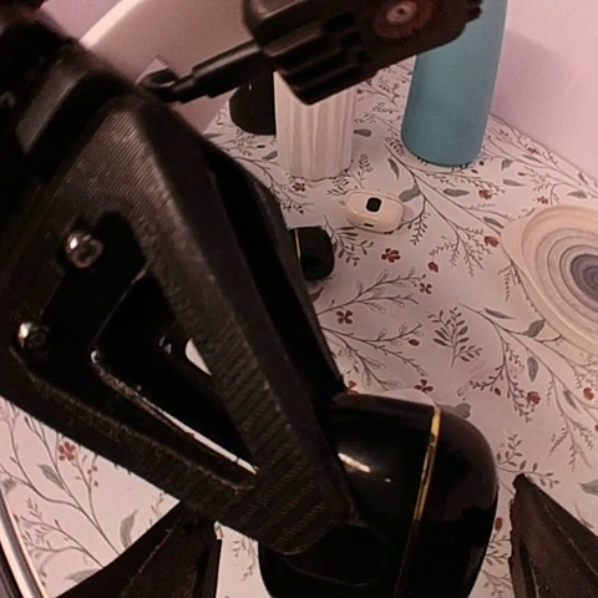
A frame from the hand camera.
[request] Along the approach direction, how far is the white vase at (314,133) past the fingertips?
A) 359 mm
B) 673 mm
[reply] A
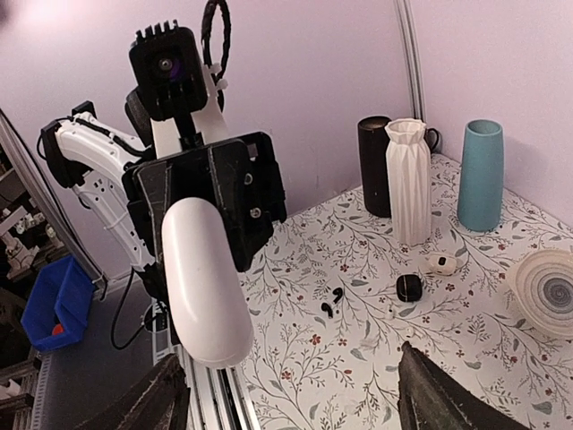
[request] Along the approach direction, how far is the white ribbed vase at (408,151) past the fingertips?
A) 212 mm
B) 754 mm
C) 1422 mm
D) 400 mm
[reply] D
